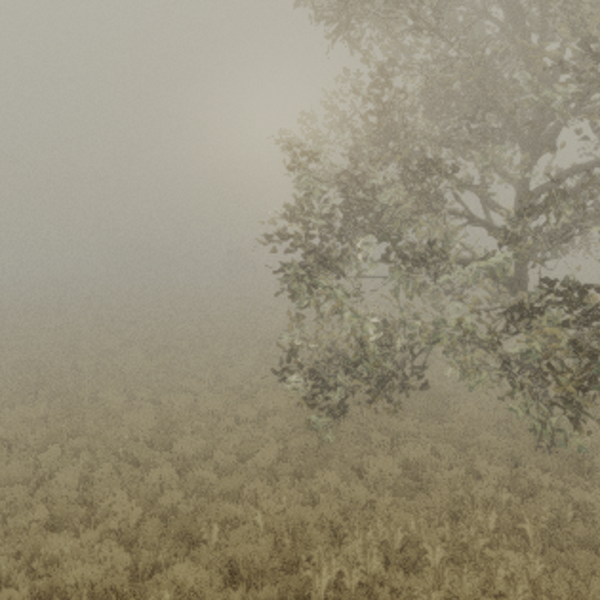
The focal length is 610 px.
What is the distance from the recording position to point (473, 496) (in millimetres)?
11325

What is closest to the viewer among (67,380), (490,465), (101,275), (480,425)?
(490,465)

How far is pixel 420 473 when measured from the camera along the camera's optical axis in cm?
1348

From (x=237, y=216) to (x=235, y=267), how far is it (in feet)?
81.0

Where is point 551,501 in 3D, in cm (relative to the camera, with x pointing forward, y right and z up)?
(1181, 404, -322)

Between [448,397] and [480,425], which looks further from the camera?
[448,397]

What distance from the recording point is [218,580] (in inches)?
346

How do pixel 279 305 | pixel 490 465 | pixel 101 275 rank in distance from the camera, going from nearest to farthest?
pixel 490 465
pixel 279 305
pixel 101 275

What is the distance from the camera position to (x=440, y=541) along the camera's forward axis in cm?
1065

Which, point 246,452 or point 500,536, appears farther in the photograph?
point 246,452

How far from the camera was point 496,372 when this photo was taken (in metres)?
12.6

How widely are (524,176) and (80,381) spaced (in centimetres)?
1384

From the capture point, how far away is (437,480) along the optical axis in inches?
518

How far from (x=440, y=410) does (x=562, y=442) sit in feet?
18.8

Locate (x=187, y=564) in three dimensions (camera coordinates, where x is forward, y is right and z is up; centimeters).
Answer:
(962, -176, -383)

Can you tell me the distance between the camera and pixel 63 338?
92.1 feet

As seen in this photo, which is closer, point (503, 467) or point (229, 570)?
point (229, 570)

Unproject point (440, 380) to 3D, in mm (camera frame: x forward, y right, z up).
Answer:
(18788, 3770, -2071)

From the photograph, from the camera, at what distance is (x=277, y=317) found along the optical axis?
1259 inches

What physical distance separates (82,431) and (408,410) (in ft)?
26.9
